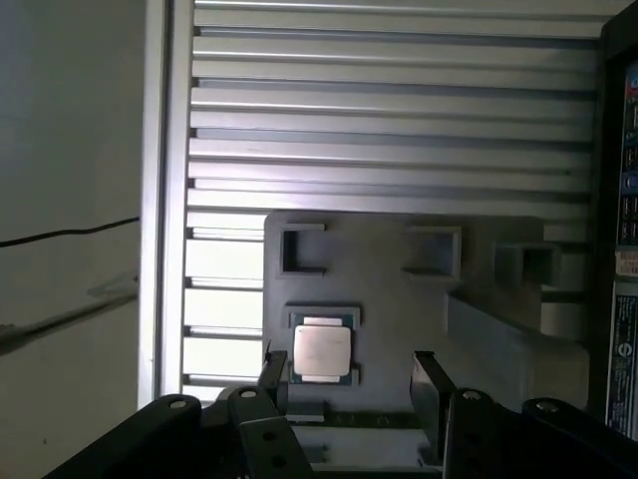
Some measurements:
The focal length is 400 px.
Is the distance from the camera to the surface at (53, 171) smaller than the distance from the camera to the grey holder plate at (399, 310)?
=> no
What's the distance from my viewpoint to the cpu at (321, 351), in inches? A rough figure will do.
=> about 12 in
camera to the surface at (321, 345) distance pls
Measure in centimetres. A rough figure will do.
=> about 29 cm
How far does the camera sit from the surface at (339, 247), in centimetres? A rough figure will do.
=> about 31 cm
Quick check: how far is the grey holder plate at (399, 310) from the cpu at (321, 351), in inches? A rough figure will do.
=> about 3 in
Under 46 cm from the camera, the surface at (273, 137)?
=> yes
